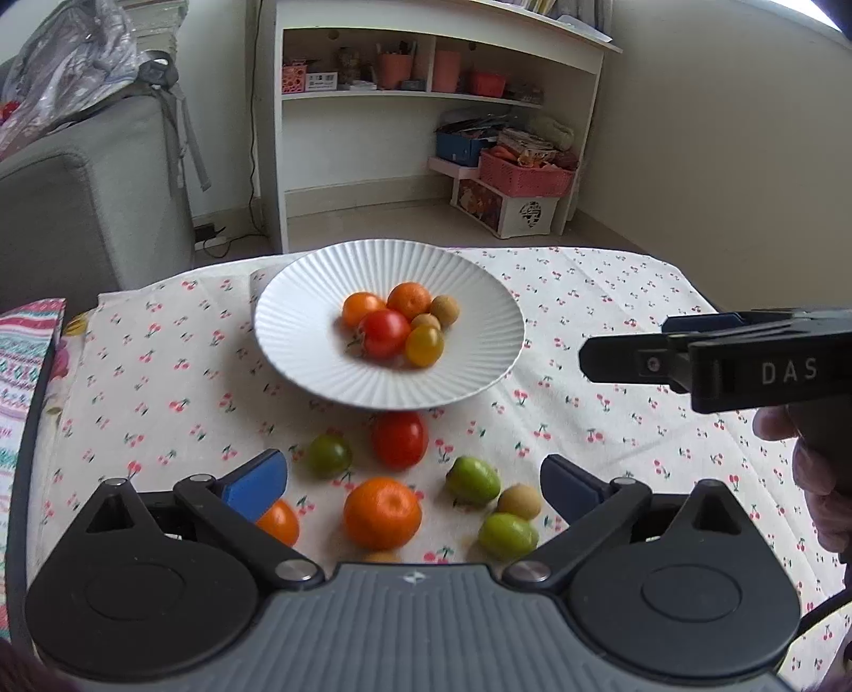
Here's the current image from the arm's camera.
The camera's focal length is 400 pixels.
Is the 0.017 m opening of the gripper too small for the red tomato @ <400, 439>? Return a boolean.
true

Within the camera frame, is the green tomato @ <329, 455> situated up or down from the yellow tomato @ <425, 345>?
down

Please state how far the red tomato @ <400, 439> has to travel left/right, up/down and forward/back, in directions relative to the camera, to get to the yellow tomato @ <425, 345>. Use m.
right 0.016, up 0.060, forward 0.048

